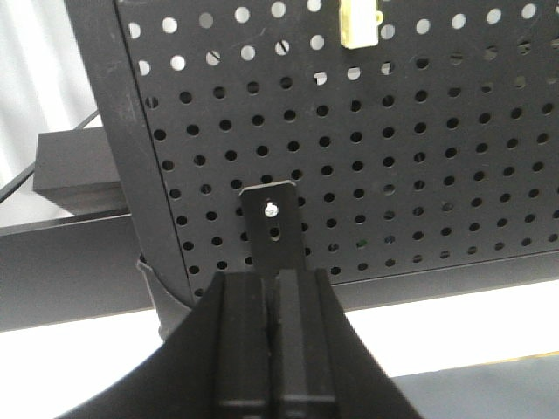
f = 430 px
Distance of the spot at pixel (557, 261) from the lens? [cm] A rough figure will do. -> 26 cm.
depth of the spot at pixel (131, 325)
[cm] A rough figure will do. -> 28 cm.
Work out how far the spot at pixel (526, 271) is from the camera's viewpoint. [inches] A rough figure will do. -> 10 in.
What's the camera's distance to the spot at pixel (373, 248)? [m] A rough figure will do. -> 0.24 m.
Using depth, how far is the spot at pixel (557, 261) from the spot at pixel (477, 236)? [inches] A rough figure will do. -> 2 in.
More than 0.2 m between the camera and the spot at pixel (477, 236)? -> Yes.
